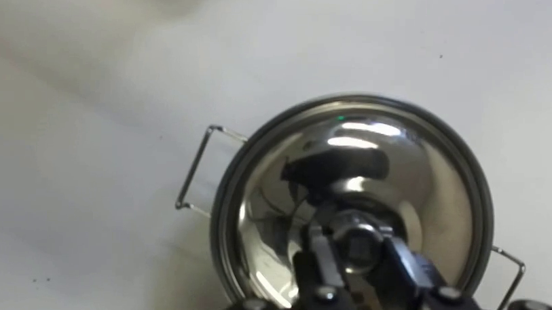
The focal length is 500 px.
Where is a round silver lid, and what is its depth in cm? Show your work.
Location: (356, 162)
Edges: (213, 209), (486, 186)
Span in pixels = √((486 − 213)² + (209 − 186)²) = 274 px
Actual span ≈ 10.0 cm
Depth = focal length × actual span ÷ span in pixels = 500 × 10.0 ÷ 274 = 18.2 cm
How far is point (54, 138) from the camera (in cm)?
20.7
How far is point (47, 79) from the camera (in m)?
0.202
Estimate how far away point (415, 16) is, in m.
0.198
